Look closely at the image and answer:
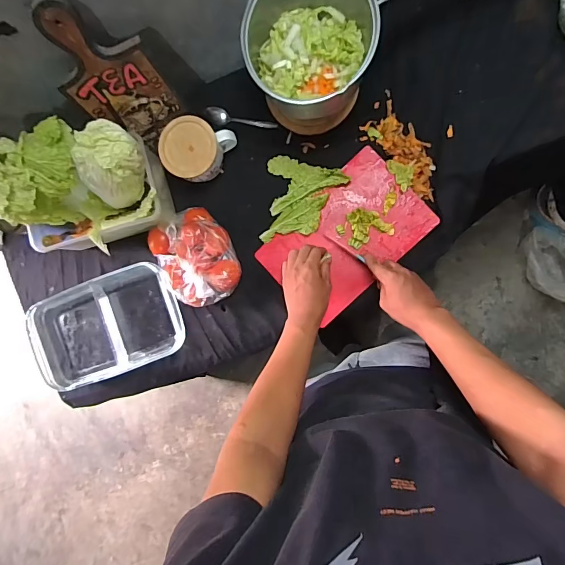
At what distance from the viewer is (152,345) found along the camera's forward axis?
0.729m

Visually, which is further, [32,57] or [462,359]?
[32,57]

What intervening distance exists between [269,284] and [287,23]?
423 millimetres

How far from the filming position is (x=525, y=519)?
25.1 cm

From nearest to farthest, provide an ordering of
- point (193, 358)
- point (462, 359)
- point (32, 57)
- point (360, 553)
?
1. point (360, 553)
2. point (462, 359)
3. point (32, 57)
4. point (193, 358)

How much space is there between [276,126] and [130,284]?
40.9 cm

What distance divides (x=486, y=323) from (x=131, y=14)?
1.331m

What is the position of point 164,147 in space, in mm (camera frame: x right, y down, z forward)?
(-202, -230, 663)

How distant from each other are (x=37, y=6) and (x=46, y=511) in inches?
70.82

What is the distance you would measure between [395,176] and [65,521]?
1.796 meters

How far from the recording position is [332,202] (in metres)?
0.676

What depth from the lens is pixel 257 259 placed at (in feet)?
2.314

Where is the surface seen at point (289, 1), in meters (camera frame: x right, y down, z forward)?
(0.012, -0.449, 0.626)

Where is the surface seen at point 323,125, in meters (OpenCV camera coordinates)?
(0.071, -0.270, 0.667)

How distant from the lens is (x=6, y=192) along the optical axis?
1.887 ft

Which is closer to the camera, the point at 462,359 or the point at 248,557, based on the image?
the point at 248,557

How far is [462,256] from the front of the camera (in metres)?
1.341

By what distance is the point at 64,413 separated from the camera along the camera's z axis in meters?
1.572

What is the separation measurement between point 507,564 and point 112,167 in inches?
24.42

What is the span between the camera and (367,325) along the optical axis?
4.236 feet

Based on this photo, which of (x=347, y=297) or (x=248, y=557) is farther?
(x=347, y=297)

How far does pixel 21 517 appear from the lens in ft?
5.070

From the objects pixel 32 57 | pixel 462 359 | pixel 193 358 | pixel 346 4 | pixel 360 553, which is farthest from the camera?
pixel 193 358
